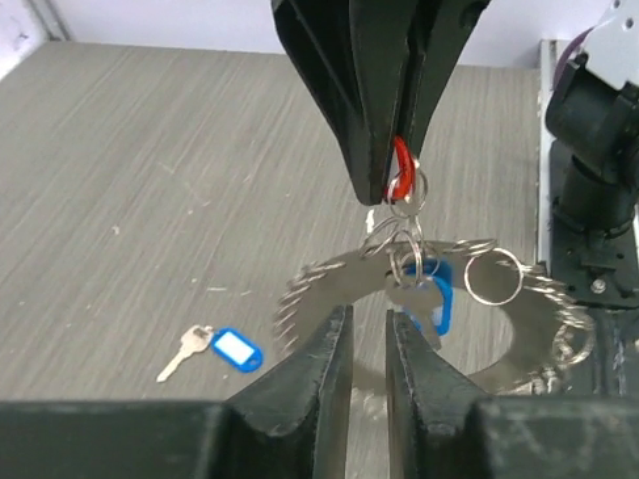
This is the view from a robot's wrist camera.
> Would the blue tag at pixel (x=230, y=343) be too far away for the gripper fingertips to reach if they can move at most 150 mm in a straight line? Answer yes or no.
Yes
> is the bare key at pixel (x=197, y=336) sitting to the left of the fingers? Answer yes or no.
Yes
